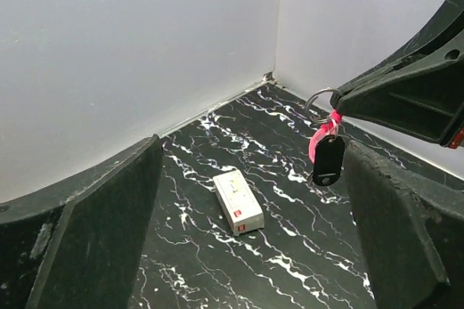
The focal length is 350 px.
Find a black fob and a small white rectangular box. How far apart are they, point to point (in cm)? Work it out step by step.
Black fob: at (329, 160), depth ~ 25.5 cm
Small white rectangular box: at (238, 202), depth ~ 59.5 cm
Offset in the image plane ~ 15.1 cm
Depth offset = 59.5 - 25.5 = 34.0 cm
Total distance = sqrt(offset in the image plane**2 + depth offset**2) = sqrt(15.1**2 + 34.0**2) = 37.2 cm
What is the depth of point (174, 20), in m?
0.73
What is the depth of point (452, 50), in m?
0.22
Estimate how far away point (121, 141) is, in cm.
74.7
